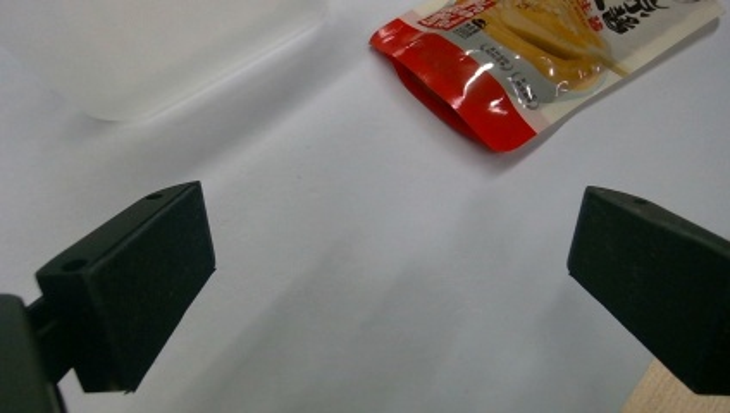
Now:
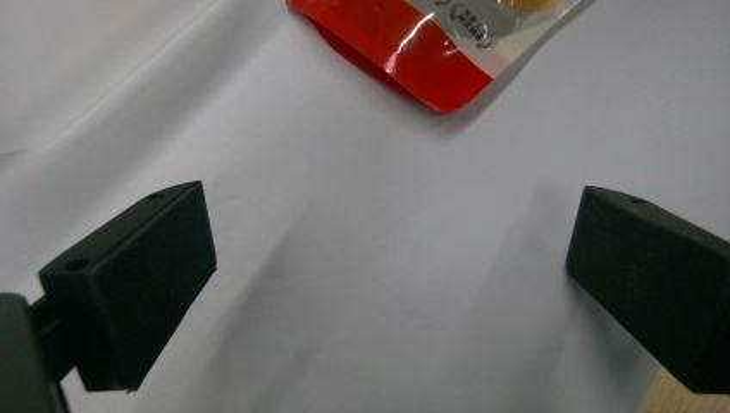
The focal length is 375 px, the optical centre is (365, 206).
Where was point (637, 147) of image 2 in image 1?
hidden
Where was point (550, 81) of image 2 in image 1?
[577, 143]
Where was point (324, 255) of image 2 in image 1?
[388, 248]
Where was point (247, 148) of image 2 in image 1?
[326, 153]
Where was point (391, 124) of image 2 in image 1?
[450, 154]
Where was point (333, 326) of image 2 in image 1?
[391, 305]
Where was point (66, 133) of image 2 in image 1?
[163, 113]
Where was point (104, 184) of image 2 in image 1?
[195, 161]
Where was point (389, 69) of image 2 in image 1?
[456, 106]
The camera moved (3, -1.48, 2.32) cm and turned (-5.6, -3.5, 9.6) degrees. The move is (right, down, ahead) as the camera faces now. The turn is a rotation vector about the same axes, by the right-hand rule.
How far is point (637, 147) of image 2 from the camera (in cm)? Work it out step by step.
Match in image 1: hidden, so can't triangulate
Depth ~ 10.9 cm
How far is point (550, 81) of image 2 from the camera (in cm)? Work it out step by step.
Match in image 1: (577, 143)
Lens distortion: small
Corrected for the turn = (577, 143) rotated by (5.6, 3.5, -9.6) degrees = (597, 62)
Parallax in x = 597 - 550 = 47 px
Pixels from centre = 597 - 365 = 232 px
Depth = (focal length * move right - pixels from centre * move ahead) / parallax = (375 * 3 - 232 * 2.32) / 47 = (1125 - 538.24) / 47 = 586.76 / 47 = 12.5 cm
